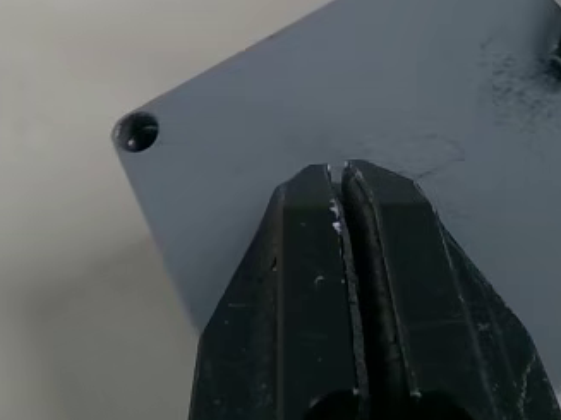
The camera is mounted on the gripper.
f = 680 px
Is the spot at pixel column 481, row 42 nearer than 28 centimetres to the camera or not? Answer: Yes
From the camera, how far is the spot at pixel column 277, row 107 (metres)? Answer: 0.116 metres.
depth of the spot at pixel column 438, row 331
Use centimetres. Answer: It's about 6.4 centimetres away.
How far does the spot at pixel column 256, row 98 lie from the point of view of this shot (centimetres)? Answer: 11.7 centimetres, roughly.
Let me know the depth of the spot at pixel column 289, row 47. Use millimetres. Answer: Depth: 120 millimetres.
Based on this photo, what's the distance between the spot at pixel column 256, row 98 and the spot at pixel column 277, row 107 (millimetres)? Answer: I'd say 4 millimetres.
